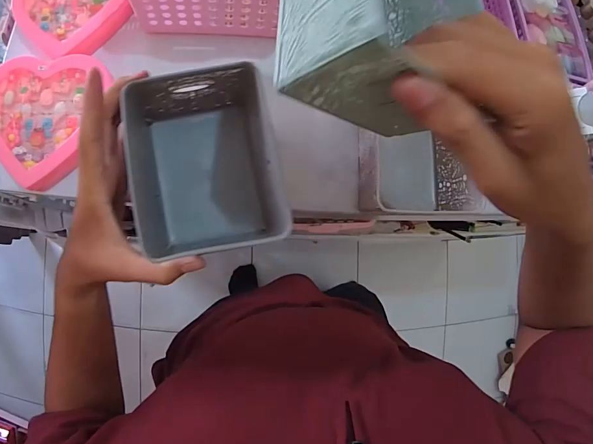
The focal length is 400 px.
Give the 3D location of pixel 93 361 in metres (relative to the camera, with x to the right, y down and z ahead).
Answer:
(-0.193, 0.146, 0.342)

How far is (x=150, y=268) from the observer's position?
266mm

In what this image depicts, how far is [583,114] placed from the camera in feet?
1.01

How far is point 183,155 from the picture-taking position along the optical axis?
348 millimetres

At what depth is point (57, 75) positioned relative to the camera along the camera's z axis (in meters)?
0.33

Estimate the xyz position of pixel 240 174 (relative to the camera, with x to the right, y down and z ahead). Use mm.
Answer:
(-51, -43, 358)

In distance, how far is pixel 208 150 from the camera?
1.162ft

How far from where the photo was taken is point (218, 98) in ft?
1.14

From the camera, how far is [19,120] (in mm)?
320

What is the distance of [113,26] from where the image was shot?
0.35m

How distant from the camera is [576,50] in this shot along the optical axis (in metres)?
0.39
